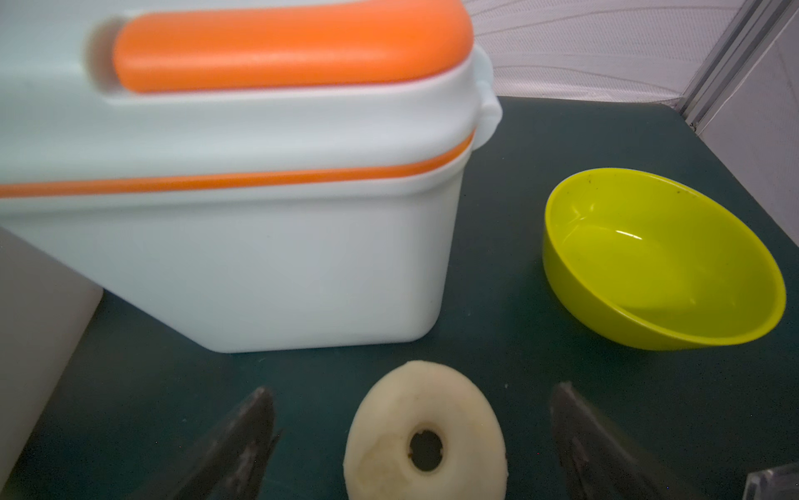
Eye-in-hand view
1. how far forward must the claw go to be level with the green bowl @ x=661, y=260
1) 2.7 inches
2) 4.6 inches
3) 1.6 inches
2) 4.6 inches
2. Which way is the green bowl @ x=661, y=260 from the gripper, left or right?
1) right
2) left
1) right
